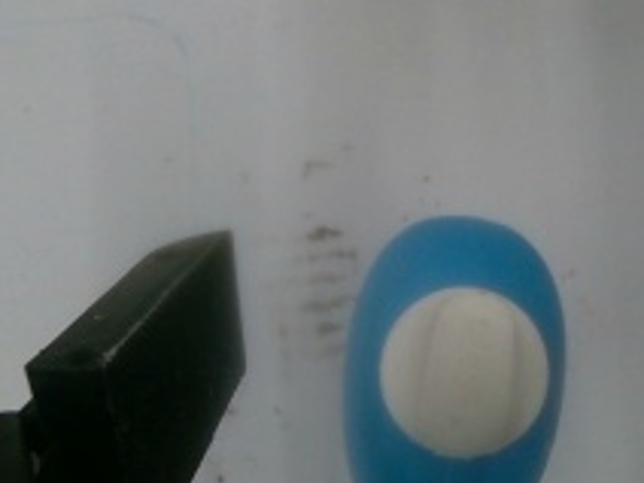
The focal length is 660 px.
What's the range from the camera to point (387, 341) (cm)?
I'd estimate 12.5cm.

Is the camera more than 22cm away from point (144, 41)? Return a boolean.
true

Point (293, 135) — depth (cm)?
About 32.7cm.

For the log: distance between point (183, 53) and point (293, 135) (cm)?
Roughly 6.9cm in a straight line.

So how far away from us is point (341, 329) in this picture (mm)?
I'd say 314mm.

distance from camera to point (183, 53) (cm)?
It's roughly 34.0cm from the lens.

